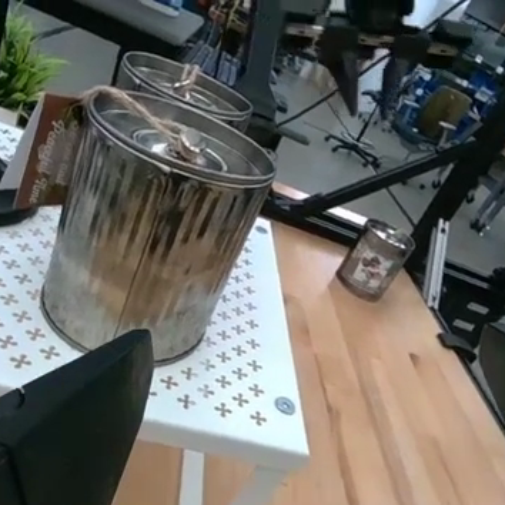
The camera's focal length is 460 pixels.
- To aim at the tag seen at (40, 169), where should the TCP go, across and up or down in mm? A rough figure will do.
- 101 mm left and 28 mm up
- How far forward must the end effector still travel before its fingertips come level with the tag seen at (40, 169) in mm? A rough figure will do.
- 86 mm
